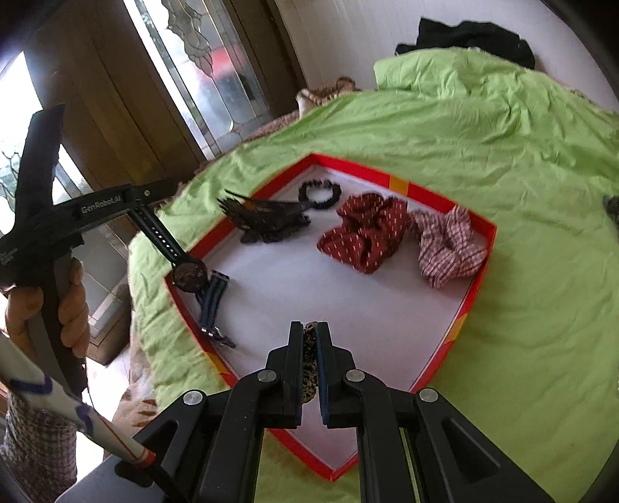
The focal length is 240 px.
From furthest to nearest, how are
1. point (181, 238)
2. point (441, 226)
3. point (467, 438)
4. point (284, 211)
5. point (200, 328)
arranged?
point (181, 238)
point (284, 211)
point (200, 328)
point (441, 226)
point (467, 438)

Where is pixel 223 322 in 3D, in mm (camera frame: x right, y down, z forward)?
(-81, 56, 223)

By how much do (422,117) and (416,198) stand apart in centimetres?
24.7

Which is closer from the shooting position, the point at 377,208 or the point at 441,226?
the point at 441,226

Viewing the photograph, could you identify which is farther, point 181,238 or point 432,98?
point 432,98

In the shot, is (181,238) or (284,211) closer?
(284,211)

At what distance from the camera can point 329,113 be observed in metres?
0.461

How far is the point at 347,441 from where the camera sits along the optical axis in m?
0.137

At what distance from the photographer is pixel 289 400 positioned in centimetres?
6.7

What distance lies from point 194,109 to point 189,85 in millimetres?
108

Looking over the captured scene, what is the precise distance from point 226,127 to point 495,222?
0.970m

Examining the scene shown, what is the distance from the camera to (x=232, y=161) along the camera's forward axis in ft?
1.431

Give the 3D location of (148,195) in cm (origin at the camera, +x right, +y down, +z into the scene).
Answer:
(-13.4, -6.1, 16.4)

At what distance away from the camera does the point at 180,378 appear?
19.3 centimetres

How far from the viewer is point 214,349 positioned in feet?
0.662

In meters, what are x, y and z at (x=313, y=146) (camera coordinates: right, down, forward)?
(0.014, -0.227, 0.410)

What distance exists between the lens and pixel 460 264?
0.167 metres

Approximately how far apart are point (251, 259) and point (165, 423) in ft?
0.721

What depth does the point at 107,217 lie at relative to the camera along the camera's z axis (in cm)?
11.2

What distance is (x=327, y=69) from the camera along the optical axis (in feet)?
2.740

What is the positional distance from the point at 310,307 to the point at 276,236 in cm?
9.3

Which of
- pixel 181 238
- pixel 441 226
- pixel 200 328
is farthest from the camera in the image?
pixel 181 238

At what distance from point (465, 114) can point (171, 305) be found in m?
0.581
